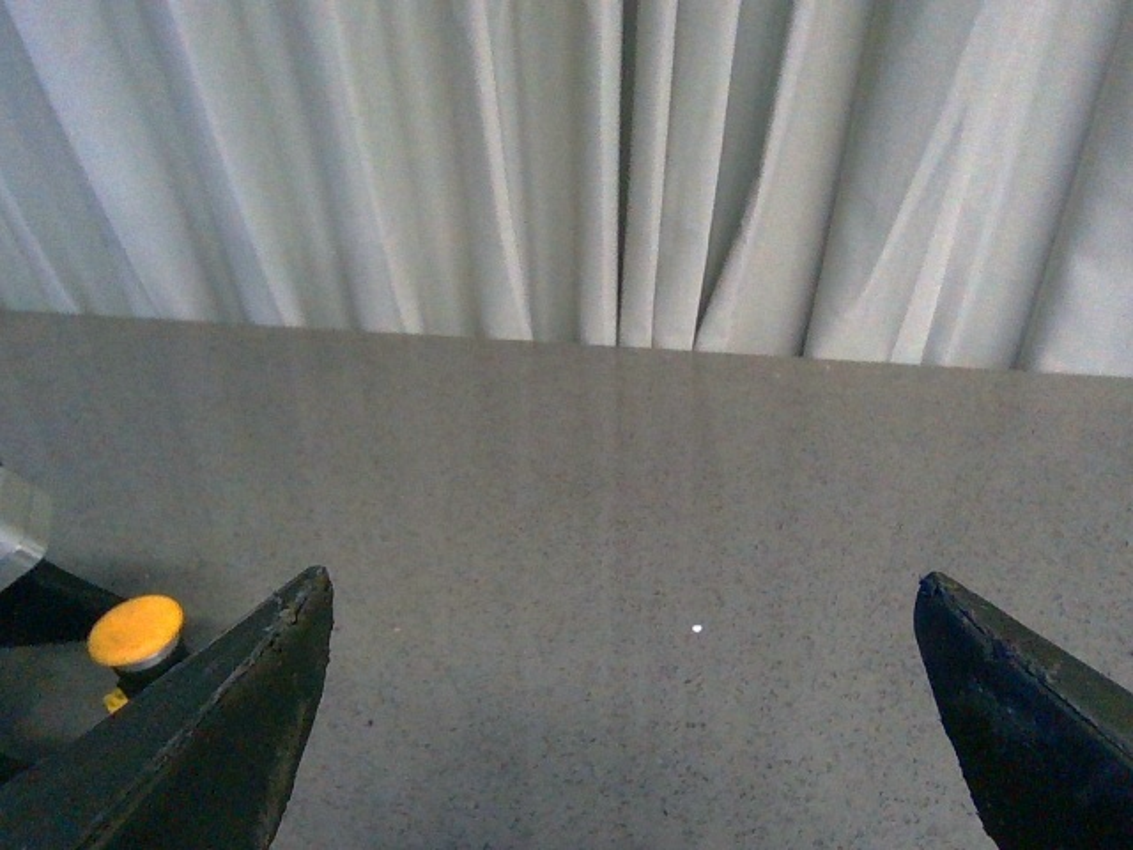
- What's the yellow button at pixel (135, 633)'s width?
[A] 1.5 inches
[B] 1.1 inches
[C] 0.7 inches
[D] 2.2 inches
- A
